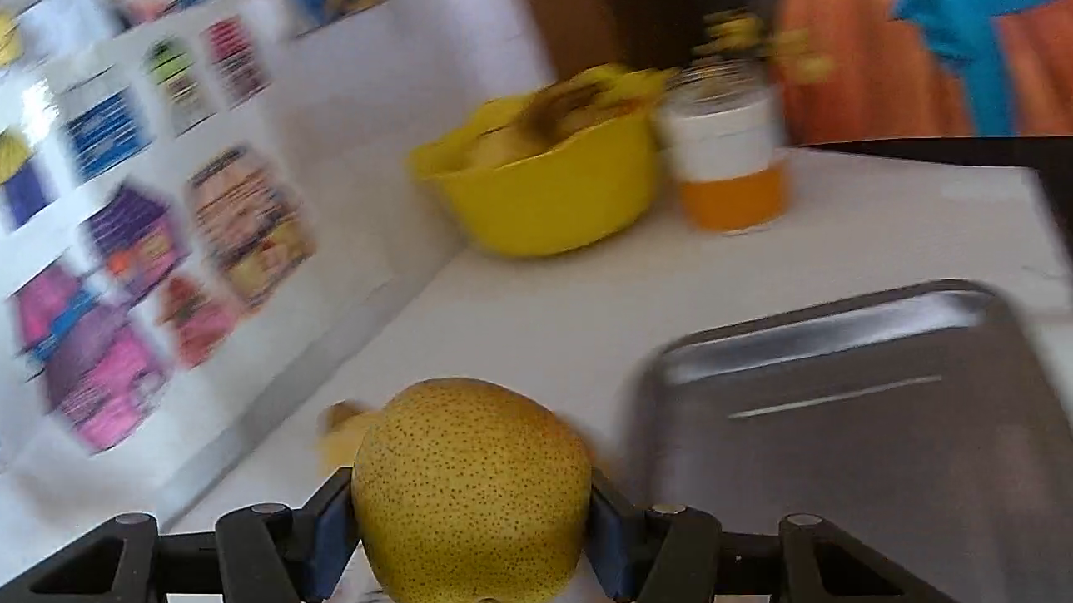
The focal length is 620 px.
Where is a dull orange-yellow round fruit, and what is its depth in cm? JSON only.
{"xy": [469, 481], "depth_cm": 10.7}
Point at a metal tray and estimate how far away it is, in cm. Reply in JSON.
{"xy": [908, 417], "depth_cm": 21.8}
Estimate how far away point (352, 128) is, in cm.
46.6
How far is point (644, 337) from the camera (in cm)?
35.4
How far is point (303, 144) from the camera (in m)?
0.430
